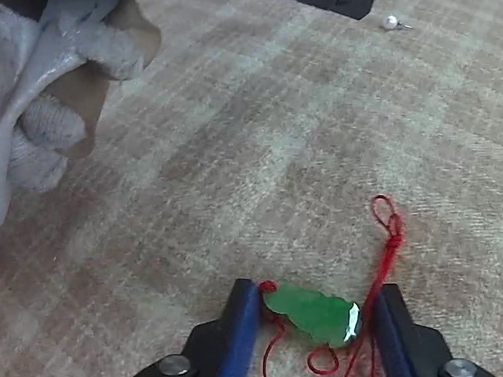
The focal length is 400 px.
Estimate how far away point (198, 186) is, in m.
0.15
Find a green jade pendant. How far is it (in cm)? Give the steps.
Position in the image: (324, 318)
Endpoints: (305, 333), (316, 291)
Apparent span = √((316 − 305)² + (333 − 291)²) = 43 px
Real span ≈ 1.3 cm
Depth = focal length × real span / apparent span = 400 × 1.3 / 43 = 12.1 cm
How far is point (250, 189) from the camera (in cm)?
14.9
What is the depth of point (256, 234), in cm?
13.7
